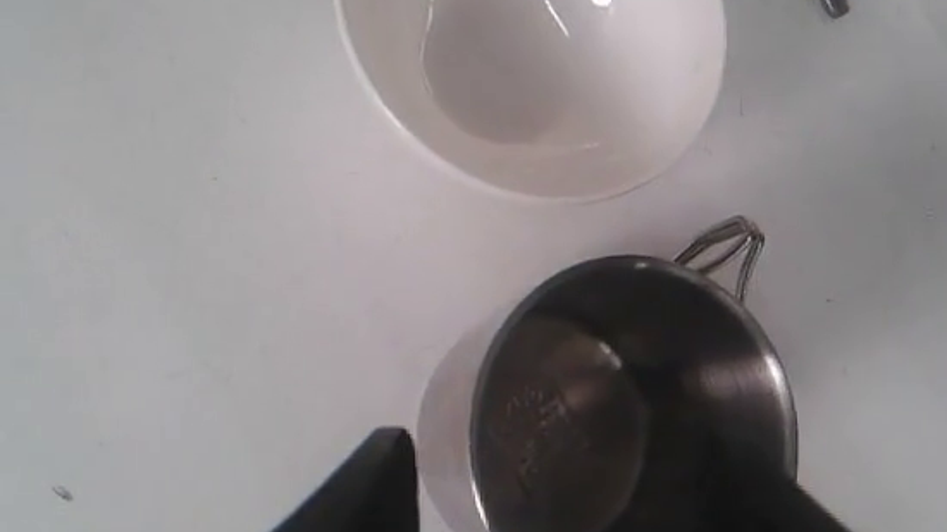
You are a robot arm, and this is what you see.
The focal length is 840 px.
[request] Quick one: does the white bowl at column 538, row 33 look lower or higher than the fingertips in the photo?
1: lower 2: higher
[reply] 2
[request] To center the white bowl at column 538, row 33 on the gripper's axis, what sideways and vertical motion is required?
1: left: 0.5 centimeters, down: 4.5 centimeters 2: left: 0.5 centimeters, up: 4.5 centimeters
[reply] 2
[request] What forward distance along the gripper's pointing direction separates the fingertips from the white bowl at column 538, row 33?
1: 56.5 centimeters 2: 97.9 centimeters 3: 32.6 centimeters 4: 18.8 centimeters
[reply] 4
